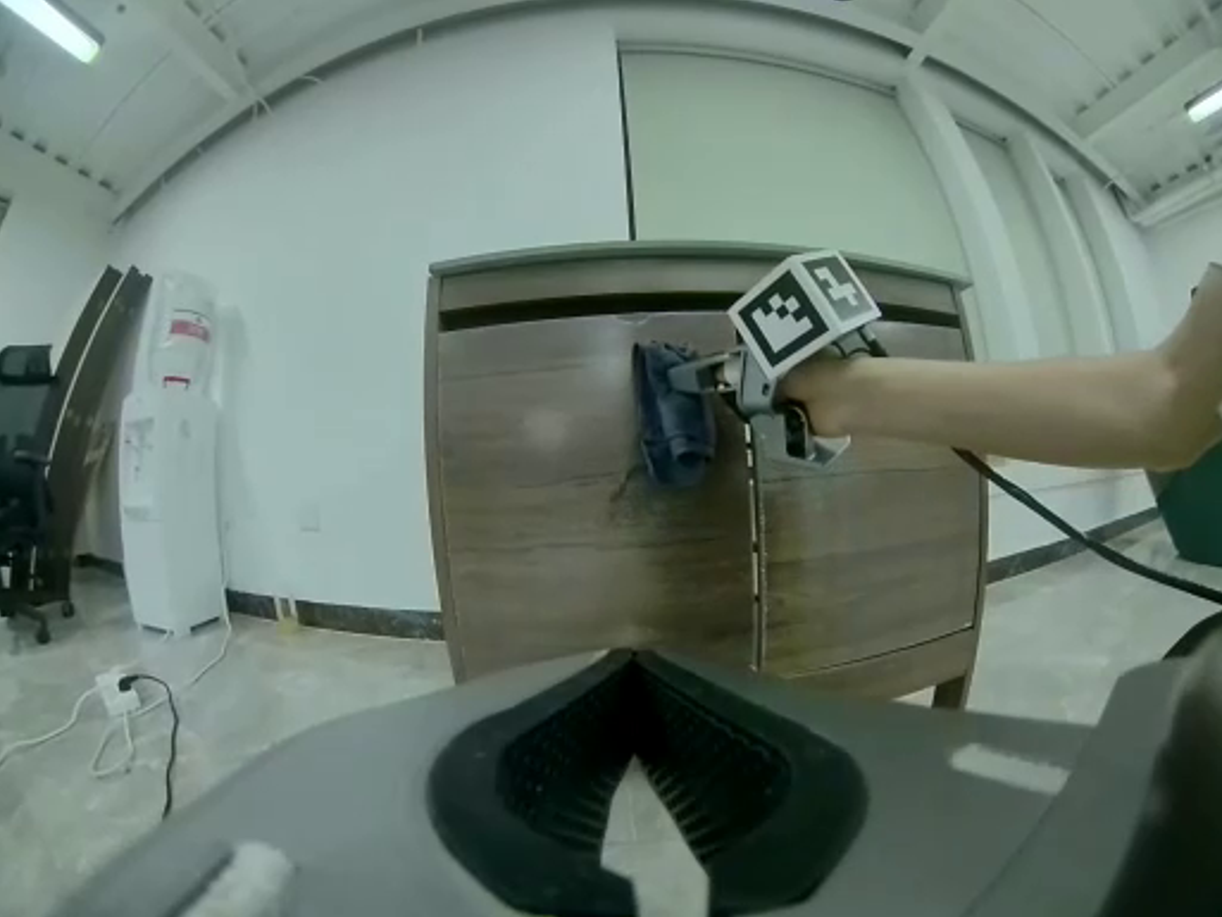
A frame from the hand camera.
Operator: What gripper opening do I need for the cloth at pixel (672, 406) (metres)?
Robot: ~0.079m
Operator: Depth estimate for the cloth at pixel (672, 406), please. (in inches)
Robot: ~14.5in
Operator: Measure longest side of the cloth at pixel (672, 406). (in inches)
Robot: ~5.9in
